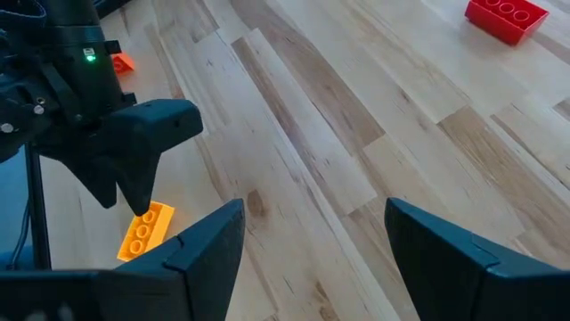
How far ahead of the fingertips, in the direction they point, is the orange block @ (x=149, y=226)?
approx. 162 mm
Tool frame: the red block @ (x=509, y=18)'s up/down offset from the tool axis?
90 mm up
I'm trying to aim at the orange block @ (x=149, y=226) — tell me the sideways and up/down shift.
159 mm left, 113 mm down
How much do the fingers need to go left or right to get in line with the red block @ (x=509, y=18)?
208 mm right
Give the along-axis distance from the fingertip plane to the red block @ (x=509, y=18).
approx. 223 mm
